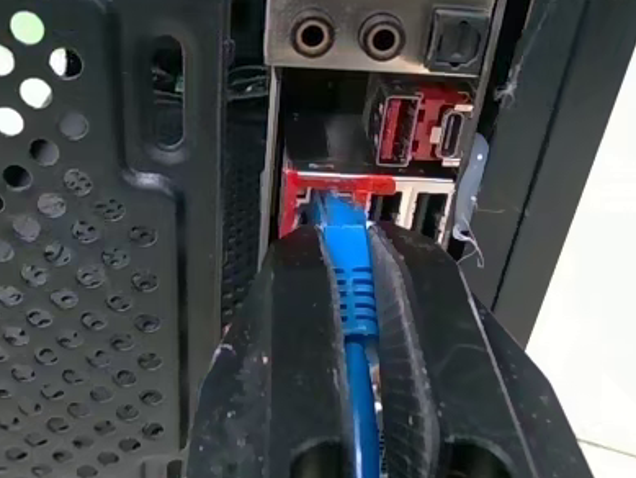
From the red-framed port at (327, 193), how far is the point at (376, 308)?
0.036 m.
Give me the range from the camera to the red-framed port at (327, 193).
0.121 m.
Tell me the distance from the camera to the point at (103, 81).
0.104 m.
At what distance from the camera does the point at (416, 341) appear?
0.068 m.
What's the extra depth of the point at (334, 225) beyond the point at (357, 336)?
0.021 m.
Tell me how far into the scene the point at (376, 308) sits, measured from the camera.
0.090 m.
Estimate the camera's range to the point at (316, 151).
0.122 m.
